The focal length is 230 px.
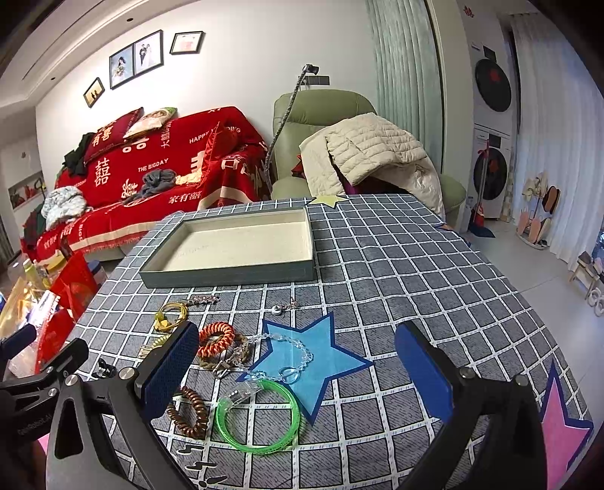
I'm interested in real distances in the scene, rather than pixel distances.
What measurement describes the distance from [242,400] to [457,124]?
64.67 inches

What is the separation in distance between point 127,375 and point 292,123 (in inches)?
59.27

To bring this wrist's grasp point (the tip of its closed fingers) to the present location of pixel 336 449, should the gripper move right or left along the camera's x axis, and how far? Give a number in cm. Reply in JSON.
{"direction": "right", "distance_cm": 3.2}

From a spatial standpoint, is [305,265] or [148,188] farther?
[148,188]

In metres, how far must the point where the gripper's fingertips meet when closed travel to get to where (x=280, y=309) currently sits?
0.160

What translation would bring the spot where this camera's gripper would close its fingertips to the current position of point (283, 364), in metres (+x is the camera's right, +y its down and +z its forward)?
(-0.014, 0.074, 0.093)

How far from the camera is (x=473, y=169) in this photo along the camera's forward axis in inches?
51.76

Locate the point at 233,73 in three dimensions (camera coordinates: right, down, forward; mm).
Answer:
(-520, -1542, 1442)

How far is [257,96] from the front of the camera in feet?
5.113

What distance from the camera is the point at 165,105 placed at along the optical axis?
152.0cm

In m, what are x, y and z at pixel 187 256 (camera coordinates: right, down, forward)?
(-0.209, -0.001, 0.417)

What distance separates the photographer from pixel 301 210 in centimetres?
49.4

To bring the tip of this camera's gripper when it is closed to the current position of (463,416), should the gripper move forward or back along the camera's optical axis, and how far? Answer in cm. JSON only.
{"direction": "back", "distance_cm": 8.8}

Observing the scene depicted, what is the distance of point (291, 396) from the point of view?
177mm

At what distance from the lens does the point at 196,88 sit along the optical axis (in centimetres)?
147.8

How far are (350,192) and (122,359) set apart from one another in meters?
0.815

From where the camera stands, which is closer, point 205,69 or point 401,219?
point 401,219

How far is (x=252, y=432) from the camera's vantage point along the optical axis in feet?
0.520

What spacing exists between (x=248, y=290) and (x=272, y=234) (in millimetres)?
170

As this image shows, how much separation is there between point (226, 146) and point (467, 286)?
136.5cm

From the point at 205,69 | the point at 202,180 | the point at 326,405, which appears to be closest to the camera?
the point at 326,405

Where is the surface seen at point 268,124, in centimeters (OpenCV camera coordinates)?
(-22.1, -109.3, 167.1)

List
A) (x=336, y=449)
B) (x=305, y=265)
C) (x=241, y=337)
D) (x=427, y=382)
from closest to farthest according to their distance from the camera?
(x=427, y=382) → (x=336, y=449) → (x=241, y=337) → (x=305, y=265)

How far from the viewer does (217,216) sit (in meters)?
0.500

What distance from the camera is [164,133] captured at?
4.772 feet

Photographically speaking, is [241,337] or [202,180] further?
[202,180]

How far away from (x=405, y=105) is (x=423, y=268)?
4.719 feet
